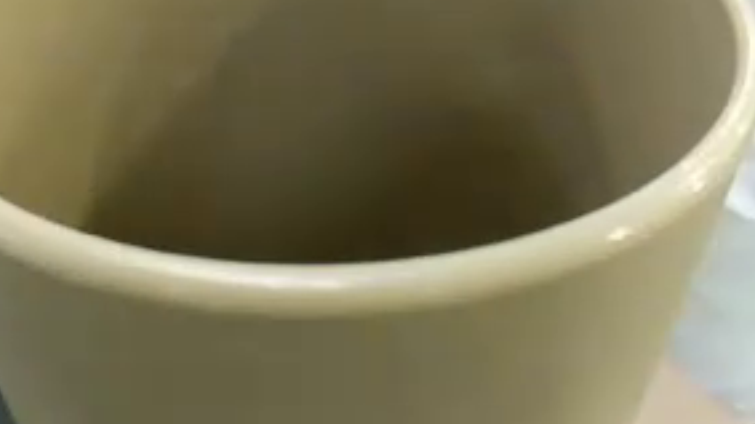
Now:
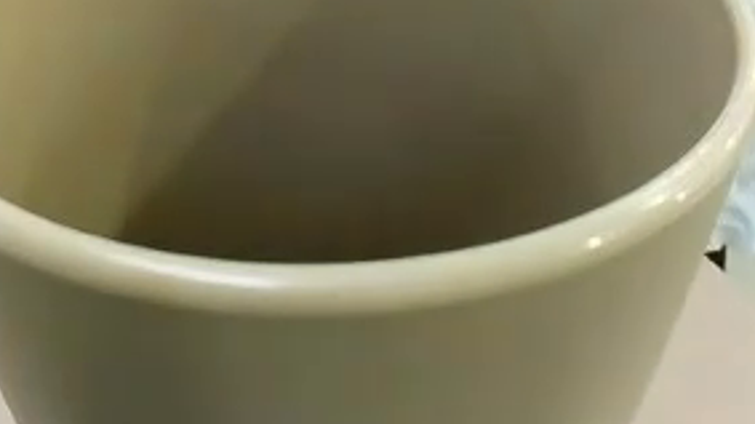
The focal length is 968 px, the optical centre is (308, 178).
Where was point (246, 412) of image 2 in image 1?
on the gripper
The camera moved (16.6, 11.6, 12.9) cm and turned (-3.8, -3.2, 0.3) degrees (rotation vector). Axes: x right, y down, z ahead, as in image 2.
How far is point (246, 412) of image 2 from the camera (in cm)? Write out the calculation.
In image 1: it moves with the camera, so can't triangulate
Estimated depth ≈ 6.2 cm
